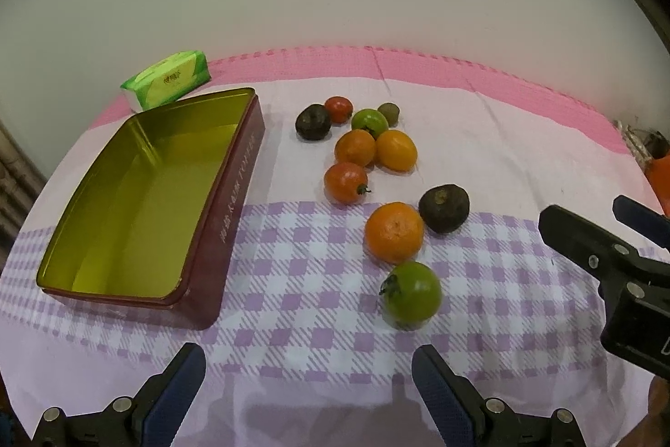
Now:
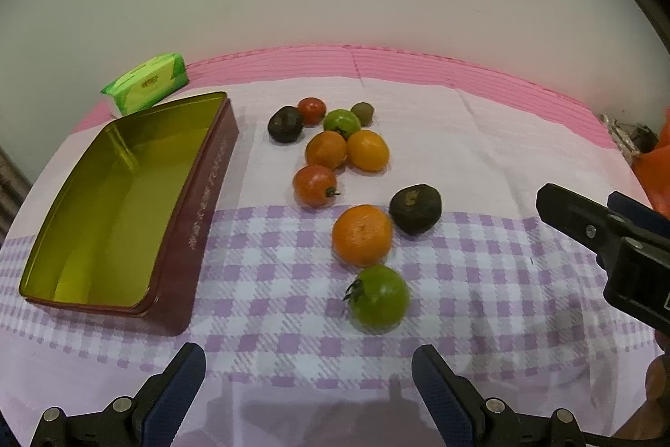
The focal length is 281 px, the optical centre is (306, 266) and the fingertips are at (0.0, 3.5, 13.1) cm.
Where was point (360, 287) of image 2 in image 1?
[394, 283]
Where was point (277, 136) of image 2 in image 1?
[305, 133]
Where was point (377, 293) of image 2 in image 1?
[411, 289]
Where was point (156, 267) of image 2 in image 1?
[188, 259]
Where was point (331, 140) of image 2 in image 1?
[361, 138]
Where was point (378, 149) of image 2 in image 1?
[407, 149]
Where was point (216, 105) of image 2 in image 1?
[244, 101]
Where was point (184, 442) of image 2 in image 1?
[210, 437]
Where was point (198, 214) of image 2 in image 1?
[229, 208]
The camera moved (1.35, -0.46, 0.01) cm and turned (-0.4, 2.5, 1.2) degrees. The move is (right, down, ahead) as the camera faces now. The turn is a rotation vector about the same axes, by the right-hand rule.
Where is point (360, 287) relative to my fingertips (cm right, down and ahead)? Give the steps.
Match in image 1: (394, 283)
Lens distortion: too large to triangulate
Depth by eye ≈ 15.2 cm
Right of the camera = (x − centre x) × depth / focal length = (360 − 306) × 15.2 / 281 = 2.9 cm
Down from the camera = (y − centre y) × depth / focal length = (287 − 266) × 15.2 / 281 = 1.1 cm
Offset = (right, down, depth) − fingertips = (2.9, 1.1, 15.2) − (0.0, 3.5, 13.1) = (2.9, -2.4, 2.1) cm
Would the fingertips close on that exact spot? no
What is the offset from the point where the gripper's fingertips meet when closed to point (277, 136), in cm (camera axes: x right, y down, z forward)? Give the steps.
Match in image 1: (305, 133)
Lens distortion: too large to triangulate
Depth by eye ≈ 24.6 cm
Right of the camera ≈ -2.8 cm
Down from the camera ≈ -12.4 cm
Offset = (right, down, depth) − fingertips = (-2.8, -12.4, 24.6) − (0.0, 3.5, 13.1) = (-2.8, -15.9, 11.5) cm
Would the fingertips close on that exact spot? no
